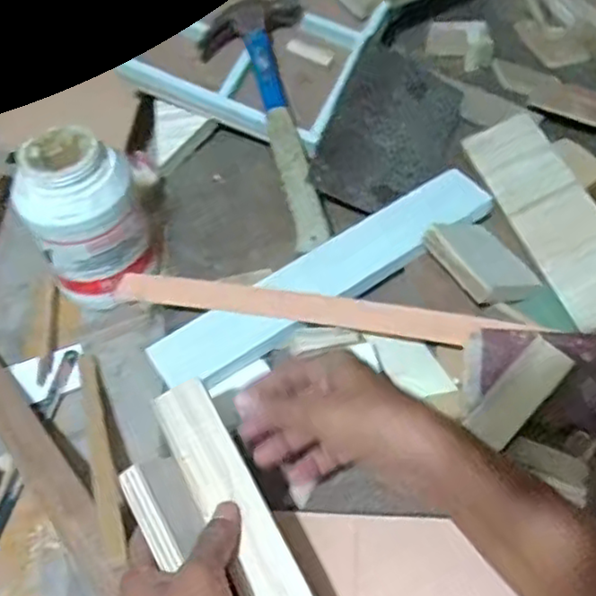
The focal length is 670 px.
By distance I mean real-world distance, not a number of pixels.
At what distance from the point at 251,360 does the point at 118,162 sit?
0.20 metres

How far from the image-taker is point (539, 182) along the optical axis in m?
0.60

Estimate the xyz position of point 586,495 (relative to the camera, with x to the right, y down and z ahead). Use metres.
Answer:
(0.184, 0.126, 0.434)

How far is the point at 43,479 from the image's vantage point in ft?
1.62

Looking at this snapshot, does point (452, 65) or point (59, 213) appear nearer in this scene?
point (59, 213)

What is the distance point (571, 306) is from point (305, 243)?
22.1cm

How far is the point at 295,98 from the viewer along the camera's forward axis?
2.295 feet

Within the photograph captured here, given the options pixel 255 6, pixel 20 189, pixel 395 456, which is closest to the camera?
pixel 395 456

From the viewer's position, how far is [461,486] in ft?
1.08

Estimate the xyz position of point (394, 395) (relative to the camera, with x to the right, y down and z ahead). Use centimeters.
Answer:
(5.1, 5.1, 35.7)

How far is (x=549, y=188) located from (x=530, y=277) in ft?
0.31

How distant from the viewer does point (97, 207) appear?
0.54 meters

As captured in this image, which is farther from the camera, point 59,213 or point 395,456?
point 59,213

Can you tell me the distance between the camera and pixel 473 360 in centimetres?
47.9

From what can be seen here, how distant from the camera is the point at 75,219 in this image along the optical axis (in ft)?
1.77

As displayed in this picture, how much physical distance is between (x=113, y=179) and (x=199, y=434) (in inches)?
9.95

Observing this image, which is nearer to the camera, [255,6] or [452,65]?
[255,6]

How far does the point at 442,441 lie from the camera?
339 millimetres

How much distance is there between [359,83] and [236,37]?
0.14m

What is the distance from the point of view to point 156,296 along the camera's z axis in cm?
53.4

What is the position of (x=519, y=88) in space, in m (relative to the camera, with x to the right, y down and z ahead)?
(0.236, -0.224, 0.717)

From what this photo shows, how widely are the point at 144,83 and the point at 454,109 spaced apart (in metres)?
0.32

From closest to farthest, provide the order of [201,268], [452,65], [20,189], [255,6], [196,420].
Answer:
[196,420]
[20,189]
[201,268]
[255,6]
[452,65]
